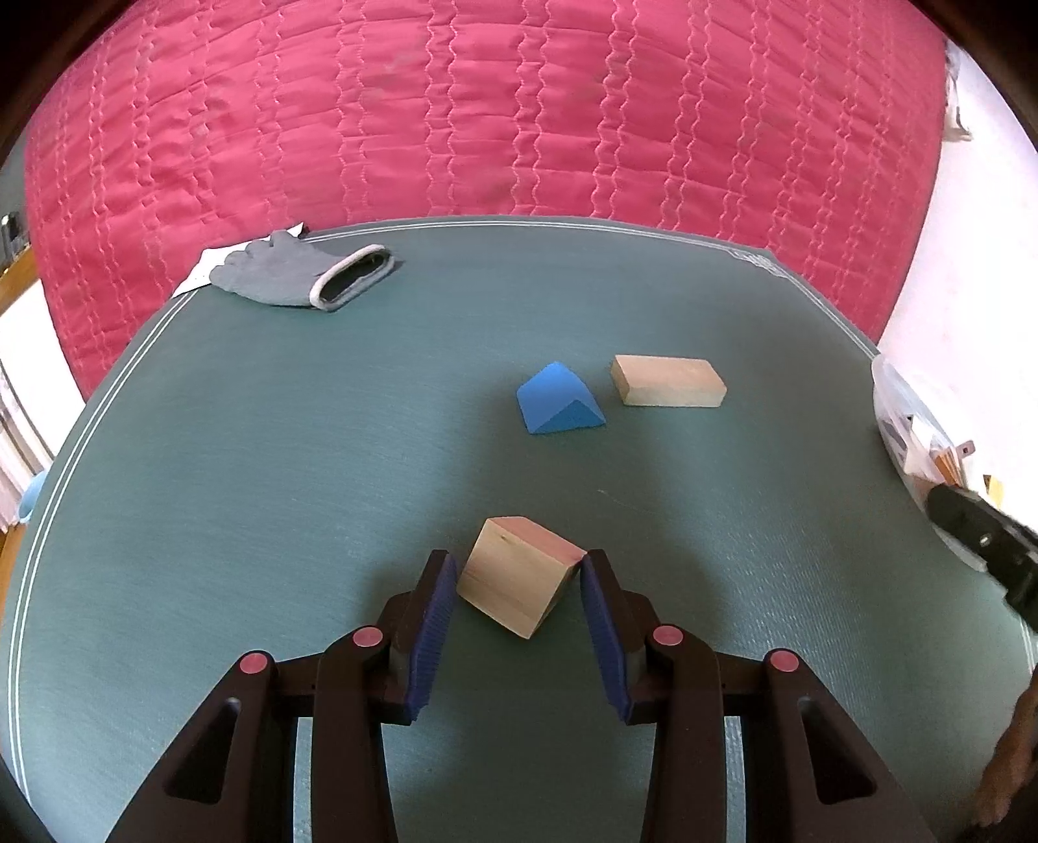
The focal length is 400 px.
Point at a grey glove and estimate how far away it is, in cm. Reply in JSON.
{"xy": [305, 275], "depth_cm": 25.5}
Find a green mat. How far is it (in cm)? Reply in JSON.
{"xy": [260, 487], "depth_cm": 15.1}
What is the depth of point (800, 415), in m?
0.21
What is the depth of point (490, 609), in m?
0.12
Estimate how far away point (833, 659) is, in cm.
11.3
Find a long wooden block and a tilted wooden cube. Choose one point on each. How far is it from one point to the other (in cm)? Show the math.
Long wooden block: pixel (669, 382), depth ≈ 19.5 cm
Tilted wooden cube: pixel (519, 574), depth ≈ 11.5 cm
Gap in the image plane ≈ 10.6 cm
Depth gap = 19.5 − 11.5 = 8.0 cm
Total distance = √(gap in the image plane² + depth gap²) = √(10.6² + 8.0²) = 13.3 cm
